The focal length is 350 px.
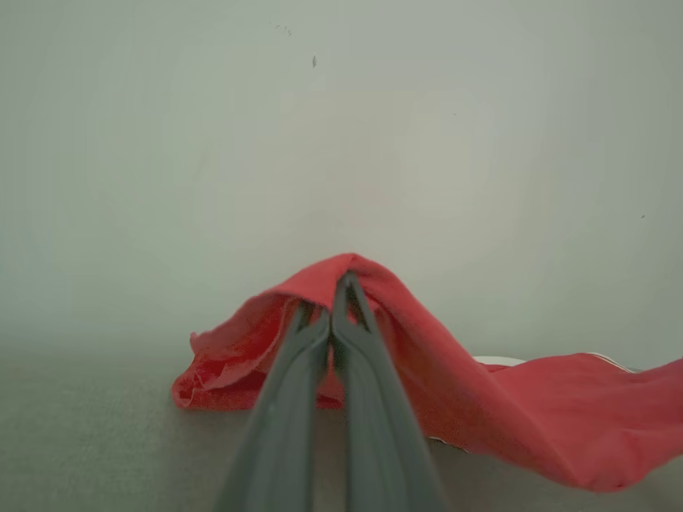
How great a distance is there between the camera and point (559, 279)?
0.54m

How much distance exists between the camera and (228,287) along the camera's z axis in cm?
38.2

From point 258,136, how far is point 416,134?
0.17 m

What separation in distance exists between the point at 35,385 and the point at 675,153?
762 mm

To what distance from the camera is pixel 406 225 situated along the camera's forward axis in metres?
0.41

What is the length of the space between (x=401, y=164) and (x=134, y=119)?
0.858ft

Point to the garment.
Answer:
[511, 406]

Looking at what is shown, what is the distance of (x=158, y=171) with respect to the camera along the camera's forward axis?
30.9 cm

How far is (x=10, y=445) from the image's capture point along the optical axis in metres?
0.15

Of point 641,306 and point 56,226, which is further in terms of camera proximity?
point 641,306

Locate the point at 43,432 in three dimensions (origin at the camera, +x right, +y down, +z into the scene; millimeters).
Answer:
(-148, 88, 162)

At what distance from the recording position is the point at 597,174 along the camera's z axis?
0.47 m

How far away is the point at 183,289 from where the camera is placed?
36.6cm

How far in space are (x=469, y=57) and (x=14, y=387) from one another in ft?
1.48

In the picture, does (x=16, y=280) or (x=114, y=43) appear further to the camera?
(x=16, y=280)

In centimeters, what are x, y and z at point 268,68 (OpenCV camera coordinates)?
(-6.5, -16.7, 30.0)

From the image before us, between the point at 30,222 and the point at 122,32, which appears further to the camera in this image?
the point at 30,222

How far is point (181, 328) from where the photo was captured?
385mm
